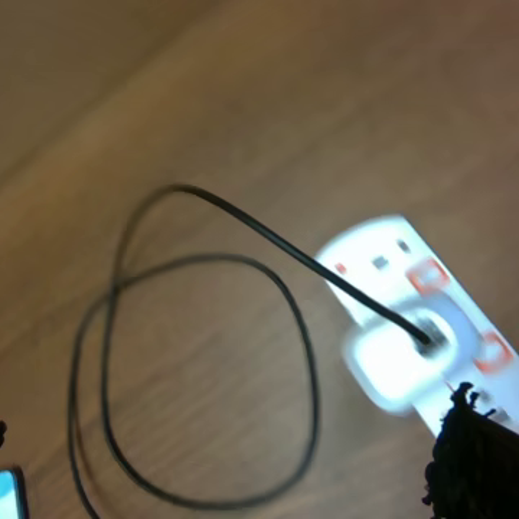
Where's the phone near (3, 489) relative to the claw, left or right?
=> left
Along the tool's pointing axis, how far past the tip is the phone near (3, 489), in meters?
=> approximately 0.206 m
